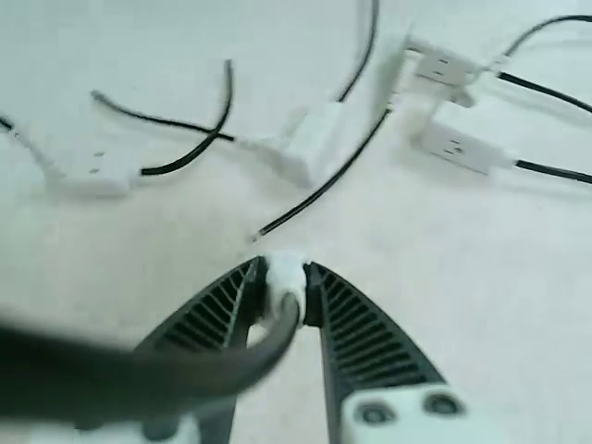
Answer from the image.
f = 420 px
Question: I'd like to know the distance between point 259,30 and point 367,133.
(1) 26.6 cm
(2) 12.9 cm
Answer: 2

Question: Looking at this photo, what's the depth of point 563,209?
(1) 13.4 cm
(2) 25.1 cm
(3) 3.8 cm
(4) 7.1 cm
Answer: 2

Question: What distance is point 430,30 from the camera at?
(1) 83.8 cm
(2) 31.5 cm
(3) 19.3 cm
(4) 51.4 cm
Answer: 2

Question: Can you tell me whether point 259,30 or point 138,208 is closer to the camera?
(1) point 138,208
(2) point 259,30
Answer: 1

